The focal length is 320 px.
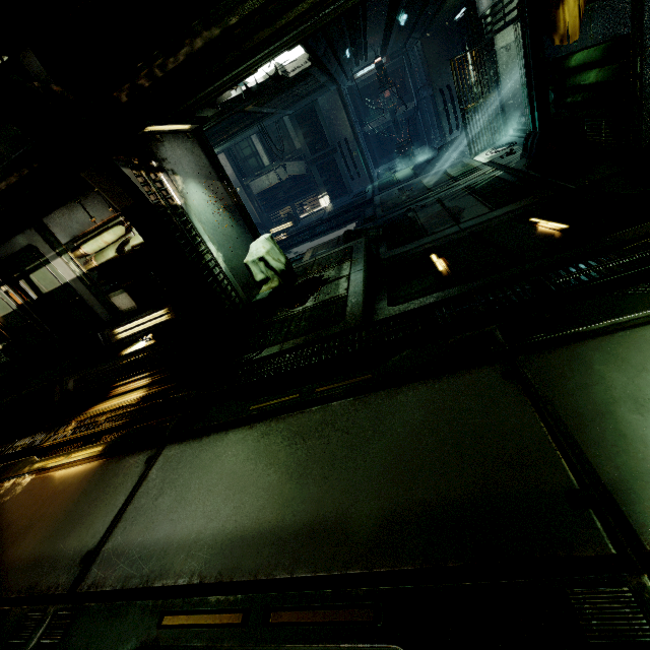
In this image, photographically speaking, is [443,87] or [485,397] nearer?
[485,397]

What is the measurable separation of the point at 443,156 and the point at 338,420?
1438cm

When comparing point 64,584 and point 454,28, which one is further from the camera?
point 454,28

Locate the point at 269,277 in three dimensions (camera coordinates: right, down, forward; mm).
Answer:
(-985, -841, 5785)

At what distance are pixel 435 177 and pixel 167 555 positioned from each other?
12.3 meters

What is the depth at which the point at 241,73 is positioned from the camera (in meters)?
4.46

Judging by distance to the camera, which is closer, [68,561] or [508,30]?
[68,561]

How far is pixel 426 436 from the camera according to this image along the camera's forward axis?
2.28 metres

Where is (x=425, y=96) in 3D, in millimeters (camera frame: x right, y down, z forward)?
(4944, -11269, 16062)

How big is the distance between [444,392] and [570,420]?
2.61ft

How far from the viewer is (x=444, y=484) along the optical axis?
195 cm

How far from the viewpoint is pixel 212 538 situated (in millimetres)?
2342

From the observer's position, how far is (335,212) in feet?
45.5

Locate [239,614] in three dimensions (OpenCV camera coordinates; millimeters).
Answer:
(-477, 1612, 1807)

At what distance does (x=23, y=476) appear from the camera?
14.7ft

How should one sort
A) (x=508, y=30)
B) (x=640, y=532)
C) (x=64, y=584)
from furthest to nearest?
1. (x=508, y=30)
2. (x=64, y=584)
3. (x=640, y=532)

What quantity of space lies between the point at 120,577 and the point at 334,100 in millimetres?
17062

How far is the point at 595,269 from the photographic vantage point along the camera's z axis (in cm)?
290

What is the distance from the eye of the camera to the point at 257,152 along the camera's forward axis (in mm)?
15945

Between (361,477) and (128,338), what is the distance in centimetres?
582

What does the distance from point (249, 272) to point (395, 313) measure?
314 cm

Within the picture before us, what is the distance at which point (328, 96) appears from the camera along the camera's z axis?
14445 mm

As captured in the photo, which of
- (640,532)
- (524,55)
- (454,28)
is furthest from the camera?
(454,28)
